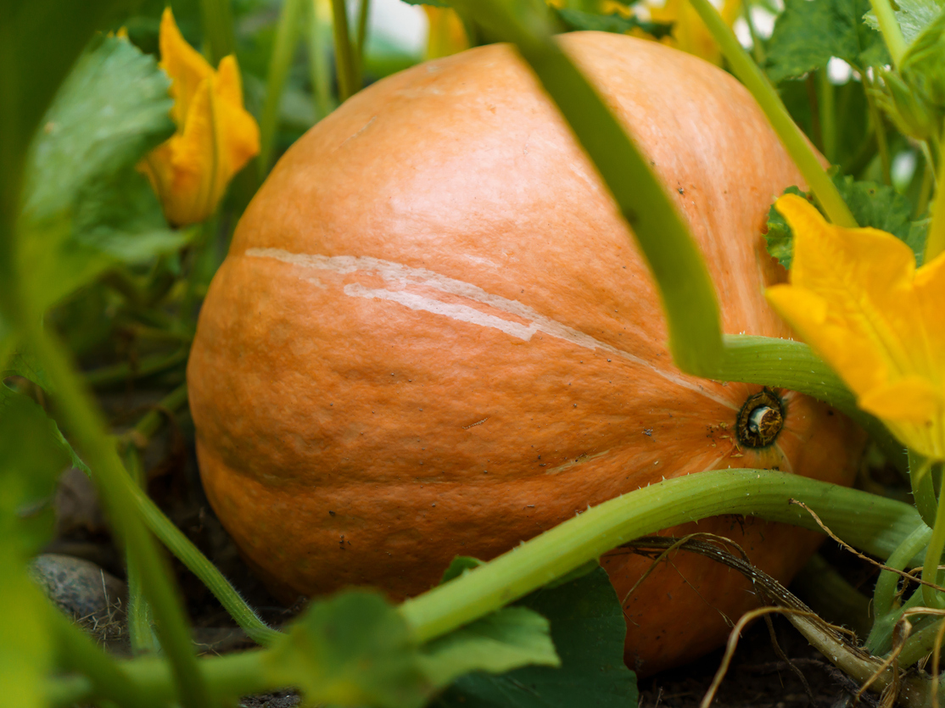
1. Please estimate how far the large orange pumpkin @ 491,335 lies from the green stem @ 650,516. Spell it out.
five inches
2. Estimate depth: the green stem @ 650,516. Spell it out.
nineteen inches
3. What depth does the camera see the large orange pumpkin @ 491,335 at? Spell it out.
twenty-two inches
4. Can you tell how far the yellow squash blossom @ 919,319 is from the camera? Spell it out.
sixteen inches
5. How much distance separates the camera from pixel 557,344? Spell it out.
twenty-two inches
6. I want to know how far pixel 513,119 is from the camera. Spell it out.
twenty-three inches
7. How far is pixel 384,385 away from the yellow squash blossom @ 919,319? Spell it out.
ten inches
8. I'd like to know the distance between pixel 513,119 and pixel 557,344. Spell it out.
five inches
